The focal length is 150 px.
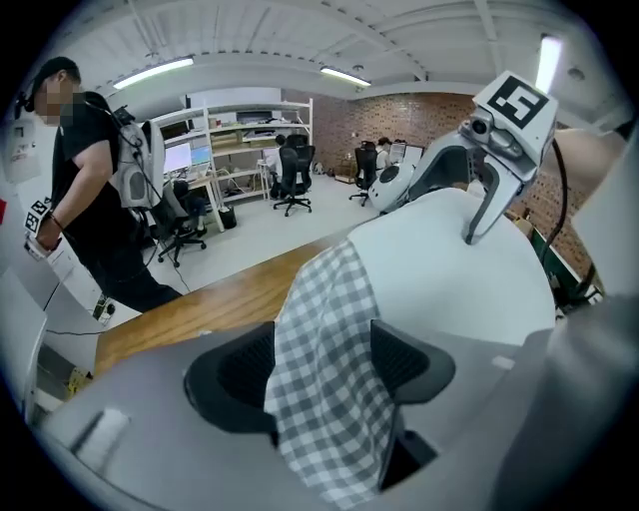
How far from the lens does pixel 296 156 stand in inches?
67.43

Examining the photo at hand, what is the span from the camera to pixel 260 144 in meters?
2.137

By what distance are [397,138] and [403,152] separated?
65.4 centimetres

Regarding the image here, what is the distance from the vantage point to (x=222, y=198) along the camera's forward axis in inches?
85.99

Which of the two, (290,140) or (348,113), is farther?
(348,113)

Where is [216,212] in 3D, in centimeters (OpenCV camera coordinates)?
(-127.6, -44.3, 157.8)

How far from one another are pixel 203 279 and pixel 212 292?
1202 millimetres

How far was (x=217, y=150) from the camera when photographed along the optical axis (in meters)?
1.810

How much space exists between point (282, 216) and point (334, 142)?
360.6 cm

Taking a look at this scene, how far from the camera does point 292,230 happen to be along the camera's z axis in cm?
178.2

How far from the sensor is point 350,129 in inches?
139.07

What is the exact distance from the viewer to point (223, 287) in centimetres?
26.3

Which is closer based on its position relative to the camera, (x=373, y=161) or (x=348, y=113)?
(x=373, y=161)

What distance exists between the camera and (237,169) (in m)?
2.311

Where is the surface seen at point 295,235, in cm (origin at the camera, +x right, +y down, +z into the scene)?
(-31.8, -16.0, 171.0)

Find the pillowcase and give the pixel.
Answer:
(328, 320)

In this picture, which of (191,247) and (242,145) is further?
(242,145)

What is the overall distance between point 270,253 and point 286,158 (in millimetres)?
1177
